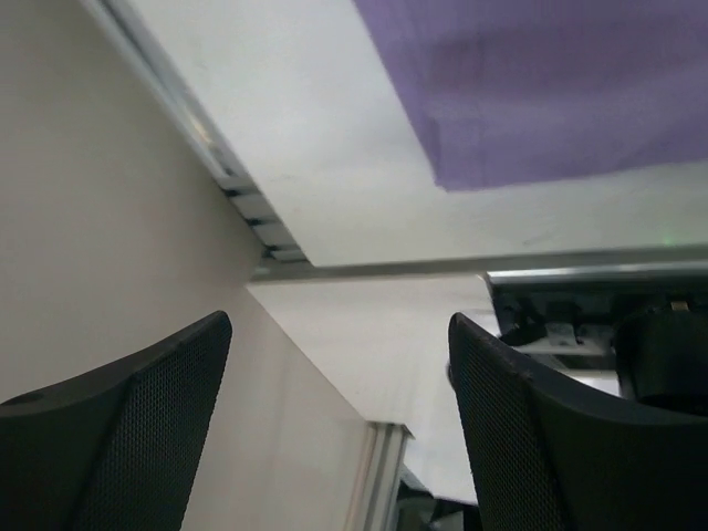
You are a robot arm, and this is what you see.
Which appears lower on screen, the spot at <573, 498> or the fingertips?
the spot at <573, 498>

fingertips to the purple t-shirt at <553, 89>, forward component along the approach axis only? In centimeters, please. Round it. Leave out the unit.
9

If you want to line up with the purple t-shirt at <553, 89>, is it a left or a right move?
right

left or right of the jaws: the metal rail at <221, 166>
left

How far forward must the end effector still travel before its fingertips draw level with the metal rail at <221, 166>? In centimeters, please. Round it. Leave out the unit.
16

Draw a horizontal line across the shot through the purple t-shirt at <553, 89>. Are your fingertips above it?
no

